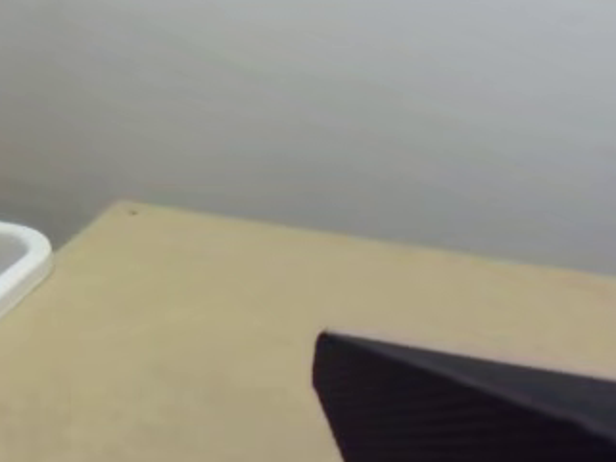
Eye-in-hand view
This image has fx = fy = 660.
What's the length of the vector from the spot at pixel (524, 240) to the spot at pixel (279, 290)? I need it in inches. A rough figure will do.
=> Roughly 15 inches.
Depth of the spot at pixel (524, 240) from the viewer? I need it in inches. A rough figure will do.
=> Roughly 27 inches.
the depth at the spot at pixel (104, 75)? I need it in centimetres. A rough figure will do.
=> Roughly 69 centimetres.
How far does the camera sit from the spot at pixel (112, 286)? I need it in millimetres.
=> Roughly 383 millimetres.
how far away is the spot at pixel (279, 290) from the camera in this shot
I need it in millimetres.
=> Roughly 414 millimetres.
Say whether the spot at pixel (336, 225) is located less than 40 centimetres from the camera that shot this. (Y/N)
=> N.
